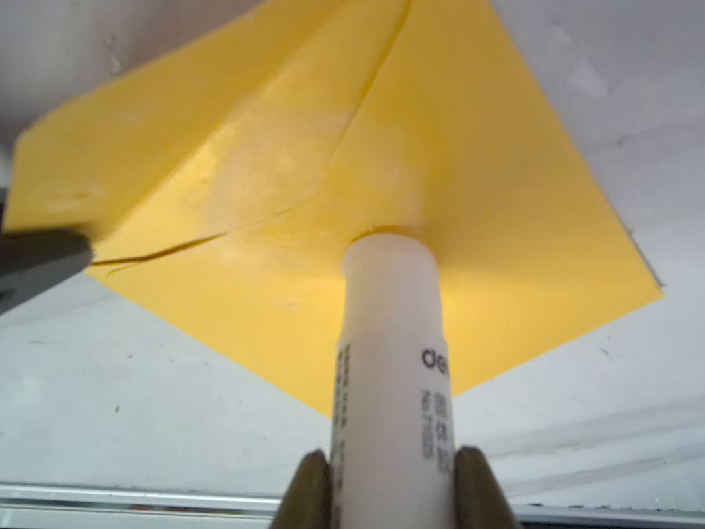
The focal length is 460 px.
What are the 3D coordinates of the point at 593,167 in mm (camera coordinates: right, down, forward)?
(55, -21, 99)

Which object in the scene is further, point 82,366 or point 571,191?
point 82,366

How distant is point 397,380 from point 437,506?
21 millimetres

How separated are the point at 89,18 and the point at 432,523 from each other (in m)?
0.099

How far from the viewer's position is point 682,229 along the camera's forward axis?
11.0 cm

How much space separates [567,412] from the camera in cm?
16.6

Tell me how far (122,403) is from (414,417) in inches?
4.44

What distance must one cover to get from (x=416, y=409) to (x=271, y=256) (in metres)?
0.051

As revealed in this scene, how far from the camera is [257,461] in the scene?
0.617 ft

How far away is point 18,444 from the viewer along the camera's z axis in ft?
0.585

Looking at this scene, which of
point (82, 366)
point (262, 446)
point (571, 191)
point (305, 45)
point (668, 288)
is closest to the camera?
point (305, 45)

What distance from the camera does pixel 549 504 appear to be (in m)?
0.240

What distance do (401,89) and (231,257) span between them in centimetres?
5.8

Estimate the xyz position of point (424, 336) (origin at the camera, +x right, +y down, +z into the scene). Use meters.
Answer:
(0.016, 0.014, 0.099)

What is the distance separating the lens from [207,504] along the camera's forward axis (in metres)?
0.213

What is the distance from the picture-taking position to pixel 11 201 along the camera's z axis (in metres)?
0.090

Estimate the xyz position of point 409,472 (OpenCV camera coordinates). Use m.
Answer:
(0.010, 0.034, 0.084)

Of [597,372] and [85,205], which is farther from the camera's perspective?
[597,372]

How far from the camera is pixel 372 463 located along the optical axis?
0.085m

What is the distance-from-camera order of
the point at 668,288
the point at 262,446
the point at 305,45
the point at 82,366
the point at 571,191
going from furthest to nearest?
the point at 262,446 → the point at 82,366 → the point at 668,288 → the point at 571,191 → the point at 305,45

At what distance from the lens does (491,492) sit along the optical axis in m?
0.080

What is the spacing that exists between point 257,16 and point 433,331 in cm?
6.9
